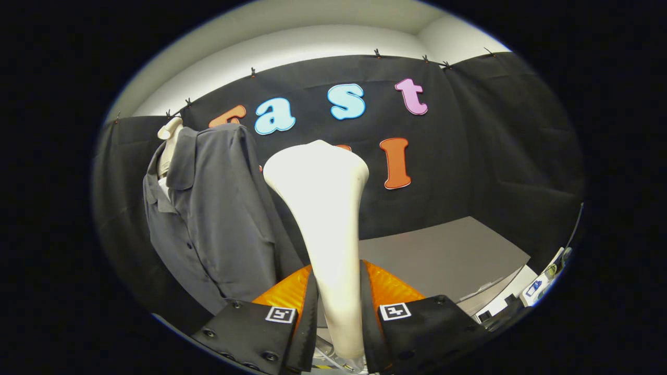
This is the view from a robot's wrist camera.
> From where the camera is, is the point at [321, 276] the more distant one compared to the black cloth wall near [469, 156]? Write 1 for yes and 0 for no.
0
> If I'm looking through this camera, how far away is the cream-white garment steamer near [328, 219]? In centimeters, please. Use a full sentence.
The cream-white garment steamer near [328, 219] is at a depth of 11.5cm.
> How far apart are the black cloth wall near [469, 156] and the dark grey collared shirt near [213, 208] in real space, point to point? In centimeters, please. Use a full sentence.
Going straight from the black cloth wall near [469, 156] to the dark grey collared shirt near [213, 208] covers 138.0cm.
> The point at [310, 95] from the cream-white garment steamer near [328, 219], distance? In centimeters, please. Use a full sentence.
As the crow flies, the point at [310, 95] to the cream-white garment steamer near [328, 219] is 98.4cm.
